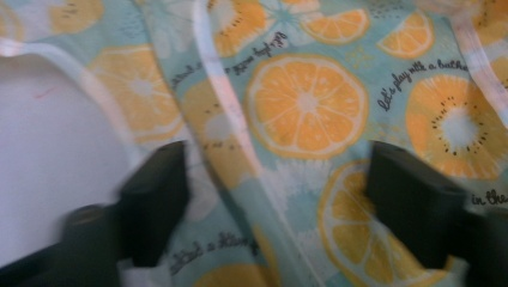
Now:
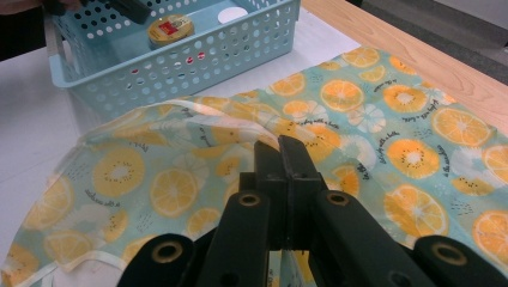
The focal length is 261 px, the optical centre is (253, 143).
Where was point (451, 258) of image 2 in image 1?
on the gripper
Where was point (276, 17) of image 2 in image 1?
out of view
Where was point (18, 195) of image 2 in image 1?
out of view
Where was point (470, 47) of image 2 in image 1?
out of view
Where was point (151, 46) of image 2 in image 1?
out of view
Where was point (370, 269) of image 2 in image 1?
on the gripper
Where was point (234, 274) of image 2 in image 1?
on the gripper
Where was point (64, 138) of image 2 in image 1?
out of view
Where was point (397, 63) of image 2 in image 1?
out of view
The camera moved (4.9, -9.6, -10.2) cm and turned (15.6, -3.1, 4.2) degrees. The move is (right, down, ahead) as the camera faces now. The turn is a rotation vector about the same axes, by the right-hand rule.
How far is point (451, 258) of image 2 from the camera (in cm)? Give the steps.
In image 1: it moves with the camera, so can't triangulate
Estimated depth ≈ 5.3 cm
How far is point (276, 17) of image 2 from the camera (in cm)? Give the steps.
In image 1: out of view, so can't triangulate
Estimated depth ≈ 31.3 cm
